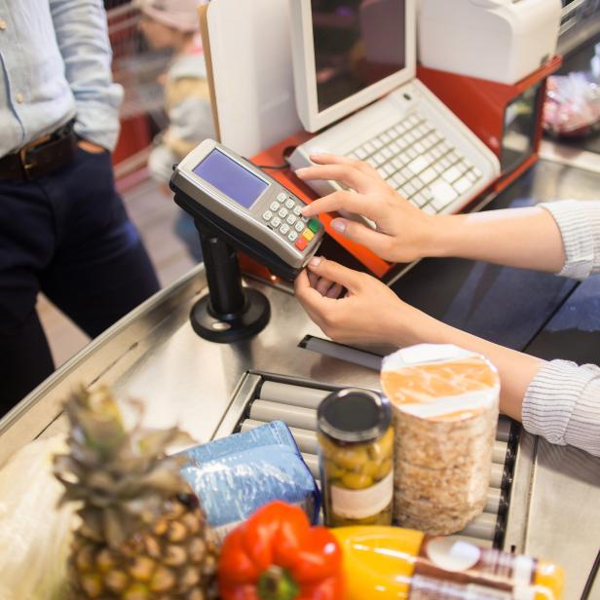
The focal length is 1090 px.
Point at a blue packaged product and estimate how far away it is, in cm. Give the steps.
Position in the image: (249, 475)
Endpoints: (186, 479), (309, 470)
Apparent size = √((309 − 186)² + (479 − 470)²) = 123 px
Real size ≈ 12.5 cm
Depth = focal length × real size / apparent size = 1090 × 12.5 / 123 = 110.8 cm
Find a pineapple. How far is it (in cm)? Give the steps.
Position in the image: (131, 508)
Endpoints: (82, 388), (168, 598)
Apparent size = √((168 − 82)² + (598 − 388)²) = 227 px
Real size ≈ 19.5 cm
Depth = focal length × real size / apparent size = 1090 × 19.5 / 227 = 93.6 cm
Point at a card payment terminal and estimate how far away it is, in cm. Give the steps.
Position in the image: (246, 207)
Endpoints: (182, 161), (311, 256)
Apparent size = √((311 − 182)² + (256 − 161)²) = 160 px
Real size ≈ 19.5 cm
Depth = focal length × real size / apparent size = 1090 × 19.5 / 160 = 132.8 cm
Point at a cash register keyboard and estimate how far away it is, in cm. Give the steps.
Position in the image: (420, 164)
Endpoints: (372, 137), (469, 189)
Apparent size = √((469 − 372)² + (189 − 137)²) = 110 px
Real size ≈ 16.0 cm
Depth = focal length × real size / apparent size = 1090 × 16.0 / 110 = 158.5 cm
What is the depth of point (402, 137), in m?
1.601
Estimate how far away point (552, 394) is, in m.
1.212
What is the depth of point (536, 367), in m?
1.241
